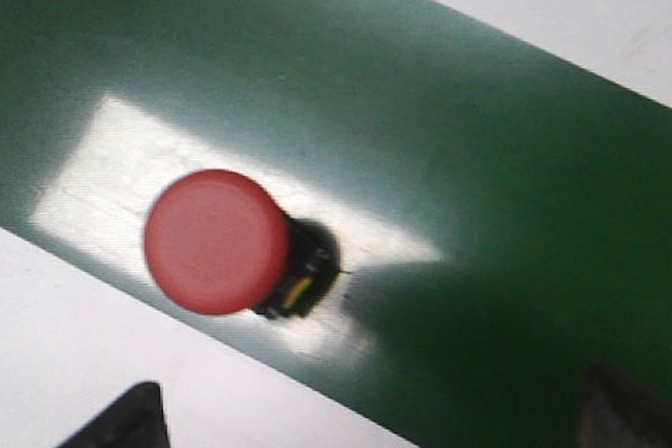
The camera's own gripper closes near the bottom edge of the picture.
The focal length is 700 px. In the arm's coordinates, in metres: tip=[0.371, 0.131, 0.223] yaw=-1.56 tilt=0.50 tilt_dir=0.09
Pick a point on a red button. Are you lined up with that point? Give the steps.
Red button: at (237, 241)
Spot straight below the gripper: (398, 378)
Error right in the image ≈ -0.024 m
Error up in the image ≈ 0.031 m
Image right, in the arm's axes = (cos(yaw), sin(yaw)) = (cos(-1.56), sin(-1.56)) = (0.011, -1.000)
Image up, in the arm's axes = (-sin(yaw), cos(yaw)) = (1.000, 0.011)
Move = error right × image right + error up × image up = -0.024 × (0.011, -1.000) + 0.031 × (1.000, 0.011) = (0.031, 0.024) m
Target = tip + move = (0.371, 0.131) + (0.031, 0.024) = (0.402, 0.155) m
Distance to move = √(0.031² + 0.024²) = 0.039 m
Lined up (within 0.02 m)? 0.039 ≥ 0.02, so no
